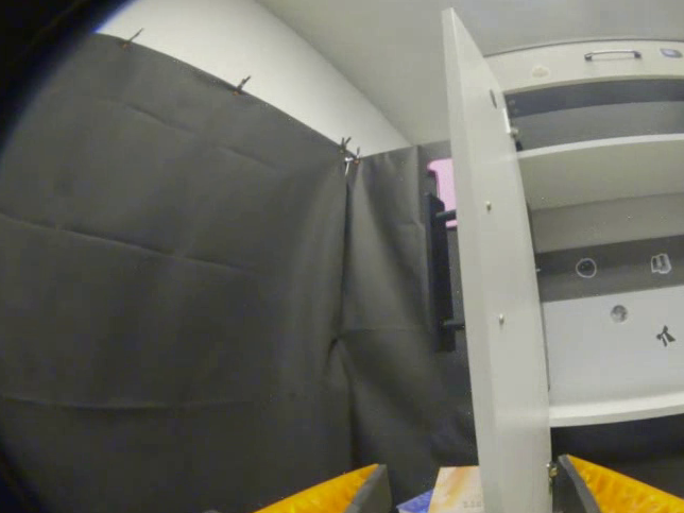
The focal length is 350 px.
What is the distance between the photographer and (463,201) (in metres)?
0.22

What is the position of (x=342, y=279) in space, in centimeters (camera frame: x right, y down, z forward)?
(0.1, 10.1, 132.3)

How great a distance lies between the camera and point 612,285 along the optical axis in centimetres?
53.6

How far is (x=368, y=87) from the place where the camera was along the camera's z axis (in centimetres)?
274.8

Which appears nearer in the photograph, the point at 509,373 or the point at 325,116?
the point at 509,373

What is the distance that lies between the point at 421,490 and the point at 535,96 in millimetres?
1322

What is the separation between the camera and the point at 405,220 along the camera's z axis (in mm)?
1321

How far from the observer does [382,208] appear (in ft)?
4.56

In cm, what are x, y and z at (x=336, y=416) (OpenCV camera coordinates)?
(-5.6, 59.6, 103.0)

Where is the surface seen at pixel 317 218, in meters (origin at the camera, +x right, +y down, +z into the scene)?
(-0.104, -0.170, 1.347)

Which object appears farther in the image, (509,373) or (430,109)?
(430,109)

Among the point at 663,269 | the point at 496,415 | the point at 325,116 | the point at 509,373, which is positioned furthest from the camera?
the point at 325,116

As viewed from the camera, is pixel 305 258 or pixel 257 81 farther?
pixel 257 81

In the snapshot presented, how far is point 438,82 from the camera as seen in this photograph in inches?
99.26

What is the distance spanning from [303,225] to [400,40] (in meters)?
2.05

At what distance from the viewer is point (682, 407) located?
0.23 m

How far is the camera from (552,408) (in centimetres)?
40.1

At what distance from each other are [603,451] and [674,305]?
38.9 centimetres

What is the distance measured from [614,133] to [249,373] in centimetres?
120.7

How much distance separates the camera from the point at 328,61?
8.190 feet

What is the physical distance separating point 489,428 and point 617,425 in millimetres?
551

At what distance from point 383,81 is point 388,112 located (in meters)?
0.45

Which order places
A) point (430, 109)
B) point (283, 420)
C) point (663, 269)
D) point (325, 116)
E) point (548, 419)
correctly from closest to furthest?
point (548, 419) < point (663, 269) < point (283, 420) < point (325, 116) < point (430, 109)
